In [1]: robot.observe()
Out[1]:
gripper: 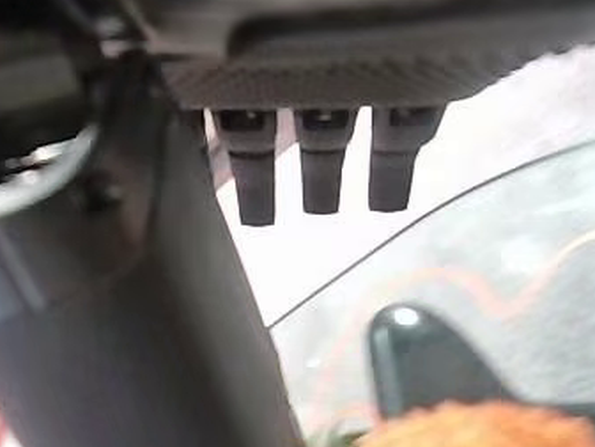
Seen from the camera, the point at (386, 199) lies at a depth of 0.155 metres.
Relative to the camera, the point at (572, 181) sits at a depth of 0.291 metres.
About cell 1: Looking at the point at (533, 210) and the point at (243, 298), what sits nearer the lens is the point at (243, 298).
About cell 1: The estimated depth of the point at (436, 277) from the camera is 0.349 metres.
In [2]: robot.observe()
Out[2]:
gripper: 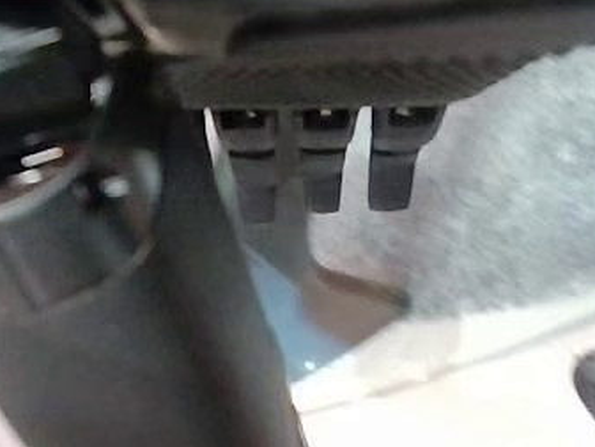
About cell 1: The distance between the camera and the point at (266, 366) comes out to 0.067 metres.
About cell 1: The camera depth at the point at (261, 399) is 0.064 metres.
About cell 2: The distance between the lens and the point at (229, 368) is 0.070 metres.
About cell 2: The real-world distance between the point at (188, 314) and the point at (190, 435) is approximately 0.020 metres.
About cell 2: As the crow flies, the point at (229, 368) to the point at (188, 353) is 0.008 metres.
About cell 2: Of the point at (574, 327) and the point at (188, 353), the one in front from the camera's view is the point at (188, 353).
